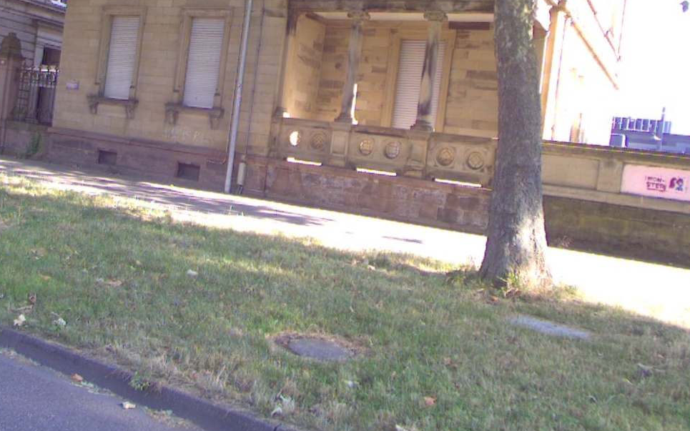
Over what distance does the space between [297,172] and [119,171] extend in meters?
4.98

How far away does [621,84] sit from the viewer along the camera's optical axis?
2513cm

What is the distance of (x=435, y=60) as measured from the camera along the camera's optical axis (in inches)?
547

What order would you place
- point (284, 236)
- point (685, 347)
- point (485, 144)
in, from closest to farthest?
point (685, 347) → point (284, 236) → point (485, 144)

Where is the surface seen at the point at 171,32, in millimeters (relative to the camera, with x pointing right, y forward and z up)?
(-4150, 16355, 4231)

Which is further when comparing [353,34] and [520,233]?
[353,34]

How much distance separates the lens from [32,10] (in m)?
25.2

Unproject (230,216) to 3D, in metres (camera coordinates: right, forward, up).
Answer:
(-1.90, 11.58, -0.01)

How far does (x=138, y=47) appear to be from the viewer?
55.1 ft

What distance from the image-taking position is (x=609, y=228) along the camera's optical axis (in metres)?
12.8

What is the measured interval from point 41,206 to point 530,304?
21.7 ft

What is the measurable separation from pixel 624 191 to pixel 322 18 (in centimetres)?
762

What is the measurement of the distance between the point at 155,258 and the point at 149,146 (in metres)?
10.1

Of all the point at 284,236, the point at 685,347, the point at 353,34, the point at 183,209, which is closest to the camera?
the point at 685,347

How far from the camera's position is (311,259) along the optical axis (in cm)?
822

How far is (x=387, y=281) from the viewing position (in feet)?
25.1

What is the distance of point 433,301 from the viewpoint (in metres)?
6.94

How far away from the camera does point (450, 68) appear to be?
15579 mm

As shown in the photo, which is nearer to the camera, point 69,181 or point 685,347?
point 685,347

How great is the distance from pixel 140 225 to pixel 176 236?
0.84 meters

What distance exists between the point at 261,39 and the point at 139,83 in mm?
3613

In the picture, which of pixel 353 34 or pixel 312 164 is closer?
pixel 353 34

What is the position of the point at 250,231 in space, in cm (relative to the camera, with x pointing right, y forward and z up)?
(-133, 982, -21)
